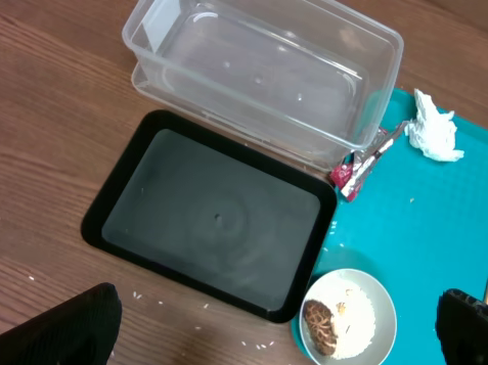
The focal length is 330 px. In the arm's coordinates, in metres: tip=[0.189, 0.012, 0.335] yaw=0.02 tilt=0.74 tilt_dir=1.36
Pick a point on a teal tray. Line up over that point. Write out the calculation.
Teal tray: at (420, 241)
Where the gripper would land: (224, 279)
Gap right in the image ~ 0.277 m
Gap up in the image ~ 0.052 m
Image right, in the arm's axes = (cos(yaw), sin(yaw)) = (cos(0.02), sin(0.02)) = (1.000, 0.020)
Image up, in the arm's axes = (-sin(yaw), cos(yaw)) = (-0.020, 1.000)
Move = gap right * image right + gap up * image up = 0.277 * (1.000, 0.020) + 0.052 * (-0.020, 1.000) = (0.276, 0.058) m
Goal = tip + move = (0.189, 0.012) + (0.276, 0.058) = (0.465, 0.070) m
Length of the move = sqrt(0.276**2 + 0.058**2) = 0.282 m
Already lined up (within 0.02 m)? 0.282 >= 0.02, so no
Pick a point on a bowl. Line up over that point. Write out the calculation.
Bowl: at (385, 341)
Where the gripper would land: (224, 279)
Gap right in the image ~ 0.199 m
Gap up in the image ~ -0.074 m
Image right, in the arm's axes = (cos(yaw), sin(yaw)) = (cos(0.02), sin(0.02)) = (1.000, 0.020)
Image up, in the arm's axes = (-sin(yaw), cos(yaw)) = (-0.020, 1.000)
Move = gap right * image right + gap up * image up = 0.199 * (1.000, 0.020) + (-0.074) * (-0.020, 1.000) = (0.200, -0.070) m
Goal = tip + move = (0.189, 0.012) + (0.200, -0.070) = (0.389, -0.058) m
Length of the move = sqrt(0.200**2 + (-0.070)**2) = 0.212 m
Already lined up (within 0.02 m)? 0.212 >= 0.02, so no
